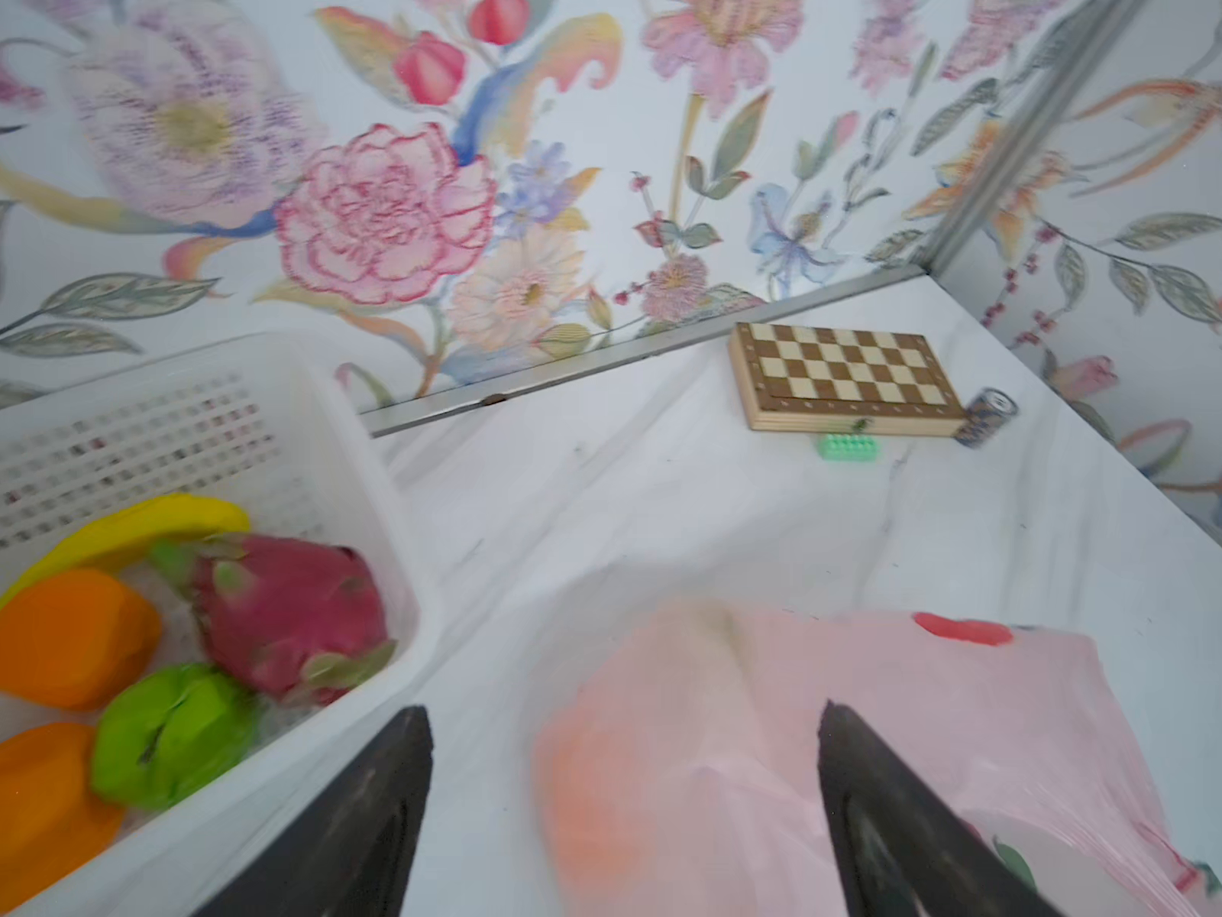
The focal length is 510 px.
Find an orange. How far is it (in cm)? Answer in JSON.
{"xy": [69, 641], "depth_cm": 28.8}
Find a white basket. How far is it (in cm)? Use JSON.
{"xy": [227, 422], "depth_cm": 37.7}
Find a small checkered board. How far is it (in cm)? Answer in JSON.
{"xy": [823, 380], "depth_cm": 54.4}
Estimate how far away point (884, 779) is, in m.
0.074
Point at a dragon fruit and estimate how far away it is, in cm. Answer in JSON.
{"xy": [283, 597], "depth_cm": 28.5}
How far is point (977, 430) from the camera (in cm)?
55.0
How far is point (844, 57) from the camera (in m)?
0.474
